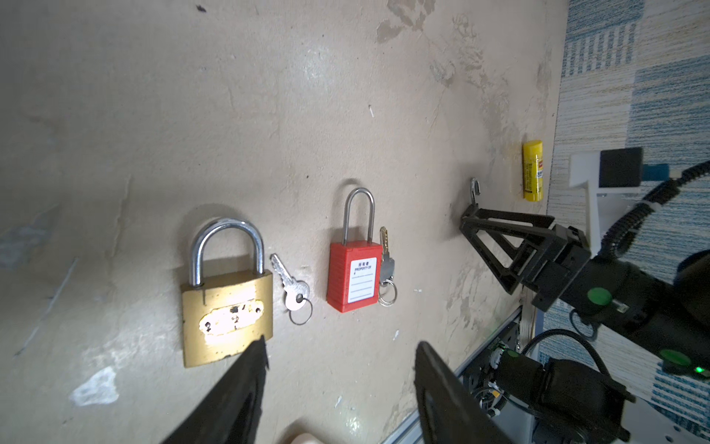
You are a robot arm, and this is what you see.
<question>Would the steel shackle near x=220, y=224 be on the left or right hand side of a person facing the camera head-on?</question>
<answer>Right</answer>
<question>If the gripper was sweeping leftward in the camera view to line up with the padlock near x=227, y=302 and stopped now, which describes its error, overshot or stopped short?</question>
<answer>Stopped short</answer>
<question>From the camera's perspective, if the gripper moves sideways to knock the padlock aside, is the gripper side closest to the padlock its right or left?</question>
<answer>Left</answer>
